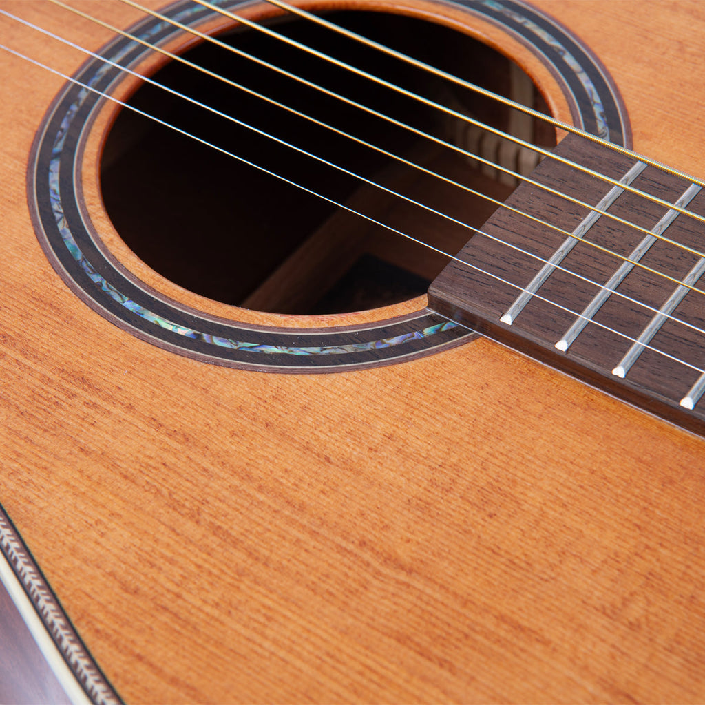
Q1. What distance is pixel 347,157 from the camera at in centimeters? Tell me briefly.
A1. From where the picture was taken, pixel 347,157 is about 23.9 cm away.

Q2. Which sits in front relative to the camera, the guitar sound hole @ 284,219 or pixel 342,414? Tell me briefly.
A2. Looking at the guitar sound hole @ 284,219 and pixel 342,414, the camera sits closer to pixel 342,414.

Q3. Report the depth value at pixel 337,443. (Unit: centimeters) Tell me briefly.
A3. Pixel 337,443 has a depth from the camera of 15.2 cm.

